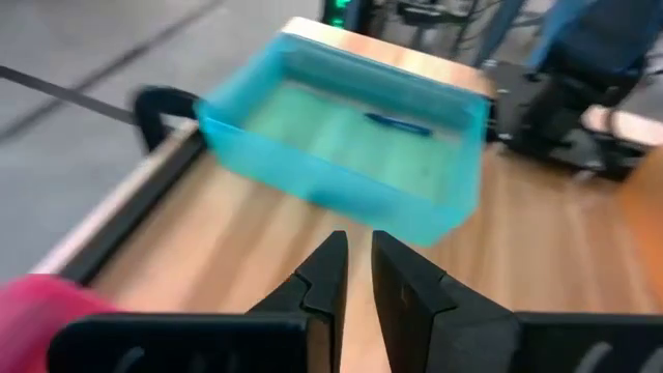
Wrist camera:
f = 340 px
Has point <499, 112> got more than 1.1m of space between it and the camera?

No.

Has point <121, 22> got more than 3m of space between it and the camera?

No.

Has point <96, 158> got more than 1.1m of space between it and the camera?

Yes.

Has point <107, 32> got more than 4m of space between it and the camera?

No.

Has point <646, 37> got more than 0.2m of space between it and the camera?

Yes.

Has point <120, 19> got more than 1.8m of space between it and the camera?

Yes.

